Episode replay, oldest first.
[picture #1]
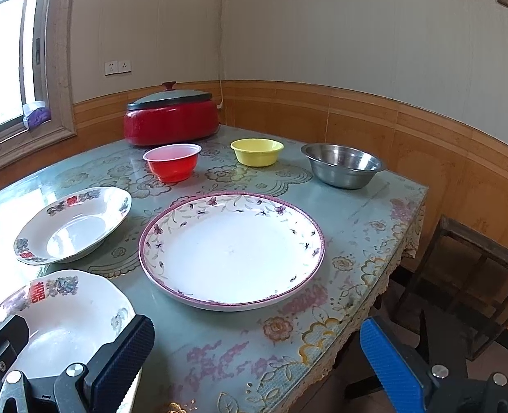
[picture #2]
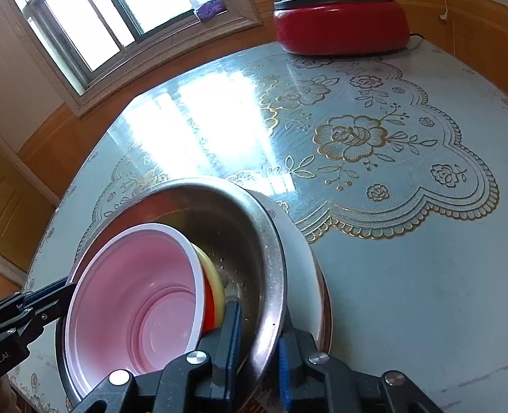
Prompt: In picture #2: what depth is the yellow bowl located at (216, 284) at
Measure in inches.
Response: 4.5

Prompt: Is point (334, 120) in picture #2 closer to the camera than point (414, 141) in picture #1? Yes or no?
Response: Yes

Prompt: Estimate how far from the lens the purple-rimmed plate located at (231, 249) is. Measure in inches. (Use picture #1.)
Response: 12.9

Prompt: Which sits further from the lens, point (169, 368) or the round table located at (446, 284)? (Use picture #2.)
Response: round table located at (446, 284)

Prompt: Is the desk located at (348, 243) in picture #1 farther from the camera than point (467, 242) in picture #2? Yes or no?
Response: Yes

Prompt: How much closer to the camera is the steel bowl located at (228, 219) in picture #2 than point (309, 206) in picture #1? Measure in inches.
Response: 11.7

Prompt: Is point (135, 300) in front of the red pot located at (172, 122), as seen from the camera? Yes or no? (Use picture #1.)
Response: Yes

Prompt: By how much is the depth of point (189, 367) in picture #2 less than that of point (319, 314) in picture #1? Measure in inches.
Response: 6.9

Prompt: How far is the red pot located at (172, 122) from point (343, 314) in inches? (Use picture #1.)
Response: 25.9

